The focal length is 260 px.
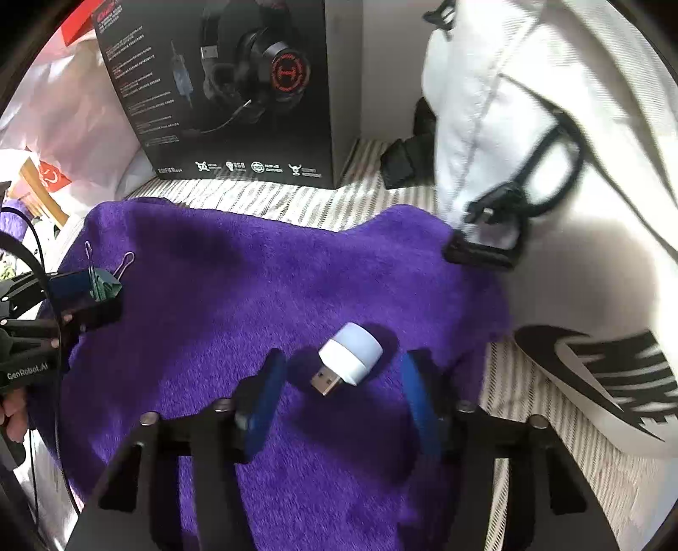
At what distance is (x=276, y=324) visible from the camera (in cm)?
13.6

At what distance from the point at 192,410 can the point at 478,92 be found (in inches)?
7.63

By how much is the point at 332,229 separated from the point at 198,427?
0.484ft

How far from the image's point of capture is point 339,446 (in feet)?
0.350

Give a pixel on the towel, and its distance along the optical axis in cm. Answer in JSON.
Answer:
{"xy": [254, 276], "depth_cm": 14.5}

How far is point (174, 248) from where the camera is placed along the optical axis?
153 mm

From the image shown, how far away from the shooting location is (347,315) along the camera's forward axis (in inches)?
5.25

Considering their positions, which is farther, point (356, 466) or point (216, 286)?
point (216, 286)

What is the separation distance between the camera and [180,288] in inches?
5.84

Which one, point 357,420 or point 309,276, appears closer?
point 357,420

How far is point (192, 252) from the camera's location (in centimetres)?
15.1

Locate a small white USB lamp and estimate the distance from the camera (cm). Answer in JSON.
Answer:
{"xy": [350, 358], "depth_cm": 10.9}

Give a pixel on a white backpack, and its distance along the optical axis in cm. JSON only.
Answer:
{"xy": [551, 170], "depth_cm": 5.5}

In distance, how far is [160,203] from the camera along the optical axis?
0.160 metres

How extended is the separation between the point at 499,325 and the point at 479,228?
0.140 feet

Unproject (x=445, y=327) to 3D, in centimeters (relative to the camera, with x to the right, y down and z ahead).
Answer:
(4.6, 1.8, 11.1)

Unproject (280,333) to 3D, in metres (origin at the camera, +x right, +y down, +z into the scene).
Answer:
(-0.034, 0.024, 0.134)

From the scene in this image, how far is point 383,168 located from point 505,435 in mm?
207

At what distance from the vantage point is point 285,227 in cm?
12.9

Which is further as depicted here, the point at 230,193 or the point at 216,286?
the point at 230,193
